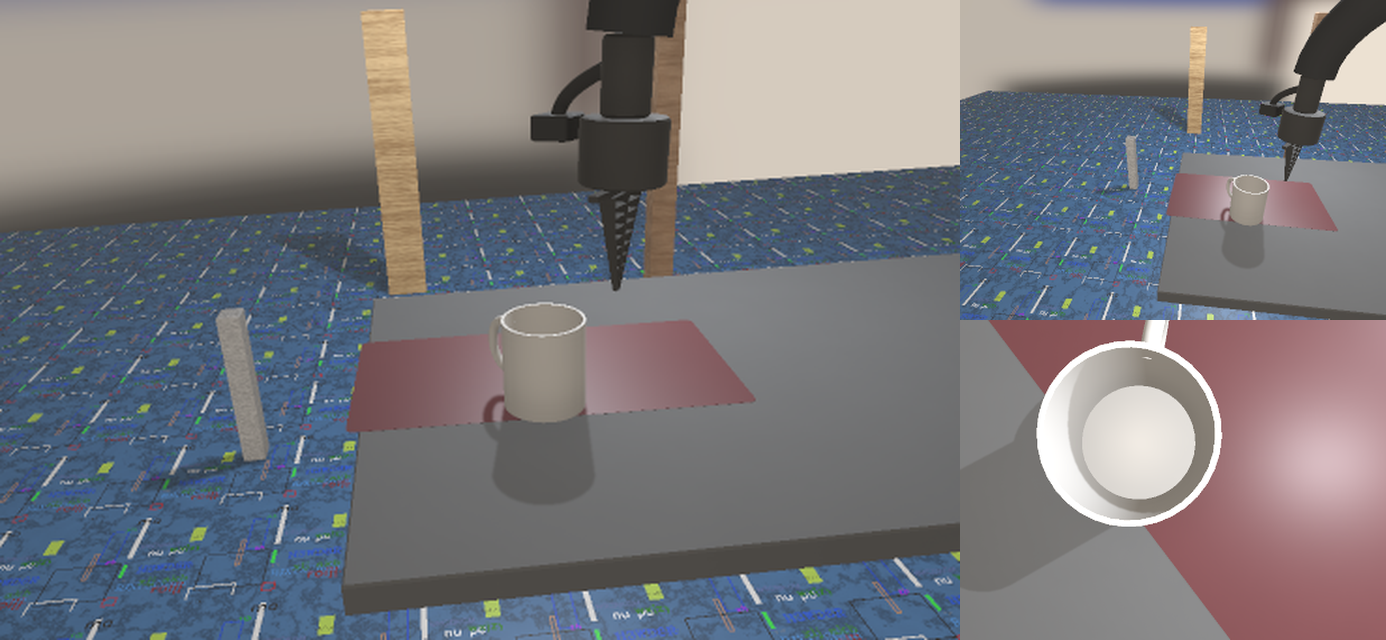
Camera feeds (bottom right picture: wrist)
Query: How far back from the lens is the spot at (1061, 349), in cm? No need to be exact.
Result: 26 cm
Query: Can you tell how far the mug near (1129, 429) is from the camera, in cm? No need to be exact.
Result: 27 cm
Query: What's the z-distance of the spot at (1271, 571) from the camera, in cm? No need to be exact.
Result: 28 cm
Query: distance from camera to the spot at (1320, 604), in cm? No need to be exact.
Result: 28 cm
